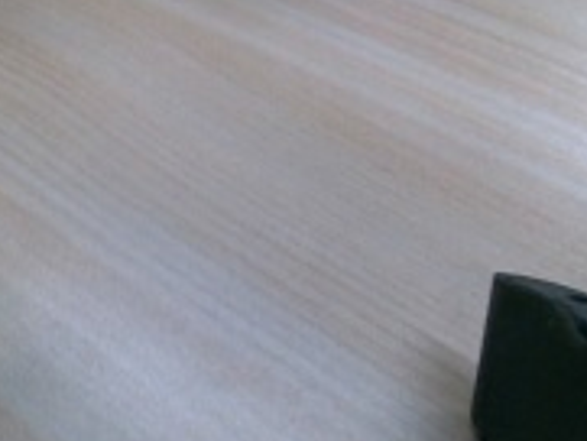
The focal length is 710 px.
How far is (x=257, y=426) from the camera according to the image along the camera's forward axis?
0.348 feet

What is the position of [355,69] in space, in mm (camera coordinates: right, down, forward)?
(12, -30, 151)

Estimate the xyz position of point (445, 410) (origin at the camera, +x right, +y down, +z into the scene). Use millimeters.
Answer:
(23, 29, 113)

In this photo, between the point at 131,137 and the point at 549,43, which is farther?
the point at 549,43

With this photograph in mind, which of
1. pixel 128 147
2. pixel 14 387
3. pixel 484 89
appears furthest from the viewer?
pixel 484 89

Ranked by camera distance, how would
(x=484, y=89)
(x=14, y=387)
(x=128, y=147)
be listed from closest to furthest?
1. (x=14, y=387)
2. (x=128, y=147)
3. (x=484, y=89)

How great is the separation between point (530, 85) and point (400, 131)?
0.030m

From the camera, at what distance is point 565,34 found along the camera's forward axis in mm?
165

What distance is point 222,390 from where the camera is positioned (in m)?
0.108

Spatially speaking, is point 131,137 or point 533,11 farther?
point 533,11

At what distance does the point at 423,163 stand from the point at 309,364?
1.85 inches

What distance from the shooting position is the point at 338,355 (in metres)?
0.115

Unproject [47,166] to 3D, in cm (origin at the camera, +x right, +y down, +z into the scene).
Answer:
(-4.6, -1.0, 12.7)

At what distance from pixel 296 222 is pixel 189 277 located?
22 mm

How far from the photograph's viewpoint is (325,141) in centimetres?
13.9

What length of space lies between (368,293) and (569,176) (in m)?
0.046

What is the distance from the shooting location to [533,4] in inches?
6.62

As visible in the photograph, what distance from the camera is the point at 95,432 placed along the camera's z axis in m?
0.100

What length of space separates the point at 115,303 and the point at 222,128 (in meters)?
0.043

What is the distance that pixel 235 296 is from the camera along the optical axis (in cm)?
11.8

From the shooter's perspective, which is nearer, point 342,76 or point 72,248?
point 72,248

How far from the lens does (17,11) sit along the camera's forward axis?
0.147 m
